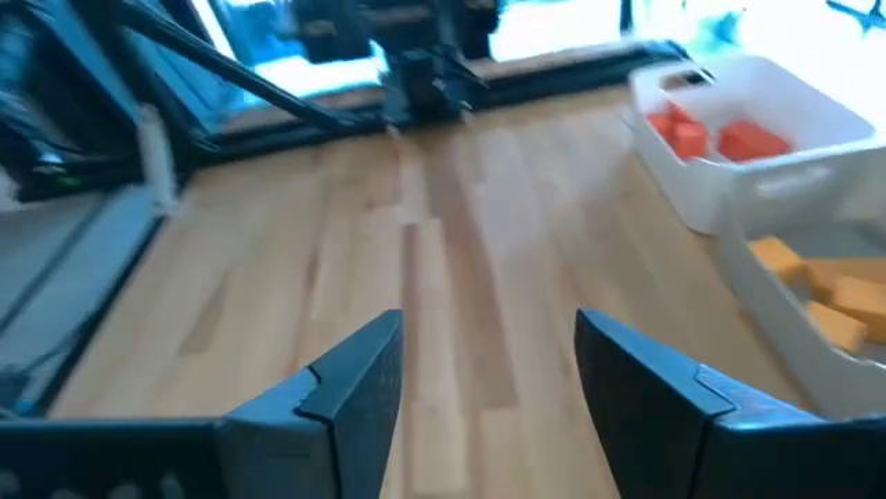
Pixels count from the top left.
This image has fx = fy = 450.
Relative to my fingers, the orange-yellow bar block at (x=860, y=295) is on my right.
The axial distance from the jaws to the orange-yellow bar block at (x=860, y=295) is 17.8 centimeters.
